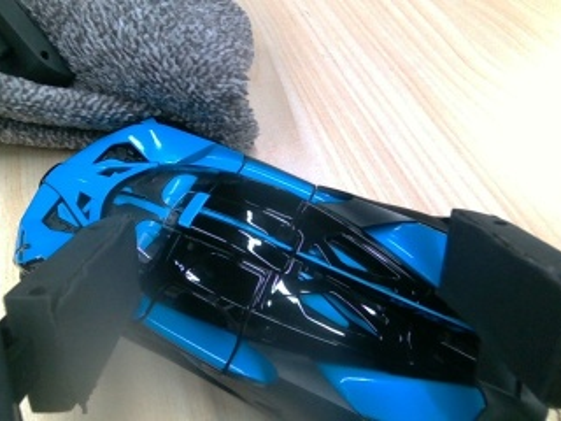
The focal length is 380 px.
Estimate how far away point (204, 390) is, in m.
0.110
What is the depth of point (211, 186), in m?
0.104
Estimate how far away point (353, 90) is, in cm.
18.2
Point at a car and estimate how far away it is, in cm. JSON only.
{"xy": [291, 306], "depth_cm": 8.3}
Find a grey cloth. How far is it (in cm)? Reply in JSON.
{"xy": [158, 55], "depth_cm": 12.4}
